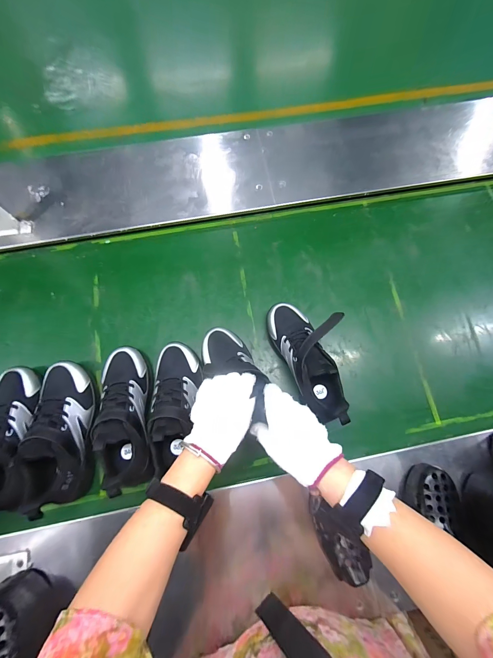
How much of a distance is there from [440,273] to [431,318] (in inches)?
4.58

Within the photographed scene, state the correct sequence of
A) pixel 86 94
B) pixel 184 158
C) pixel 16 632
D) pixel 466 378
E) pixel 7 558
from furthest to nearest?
pixel 86 94
pixel 184 158
pixel 466 378
pixel 7 558
pixel 16 632

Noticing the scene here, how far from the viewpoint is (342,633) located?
0.334 metres

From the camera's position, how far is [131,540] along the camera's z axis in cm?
28.3

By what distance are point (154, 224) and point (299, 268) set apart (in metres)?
0.364

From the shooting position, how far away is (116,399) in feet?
1.590

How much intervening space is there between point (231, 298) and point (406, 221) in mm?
479

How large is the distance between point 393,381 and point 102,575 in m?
0.564

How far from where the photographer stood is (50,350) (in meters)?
0.593

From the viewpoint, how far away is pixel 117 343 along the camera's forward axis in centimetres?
58.9

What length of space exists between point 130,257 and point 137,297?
4.10 inches

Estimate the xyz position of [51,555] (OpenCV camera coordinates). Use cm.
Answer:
(-34.6, 40.3, 48.9)

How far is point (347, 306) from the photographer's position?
25.02 inches

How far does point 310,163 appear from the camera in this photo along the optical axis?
705 millimetres

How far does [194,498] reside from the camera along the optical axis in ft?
1.078

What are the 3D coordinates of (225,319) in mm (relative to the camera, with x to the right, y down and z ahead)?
(-46, -22, 609)

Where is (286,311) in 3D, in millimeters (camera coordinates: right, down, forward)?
(83, -37, 567)

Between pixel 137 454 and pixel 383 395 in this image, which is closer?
pixel 137 454

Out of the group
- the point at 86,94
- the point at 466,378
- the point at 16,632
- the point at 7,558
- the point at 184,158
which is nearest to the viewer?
the point at 16,632

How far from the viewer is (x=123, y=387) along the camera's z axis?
19.76 inches

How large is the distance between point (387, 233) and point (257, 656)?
78.9cm

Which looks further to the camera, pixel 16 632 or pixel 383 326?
pixel 383 326

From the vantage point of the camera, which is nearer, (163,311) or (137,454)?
(137,454)
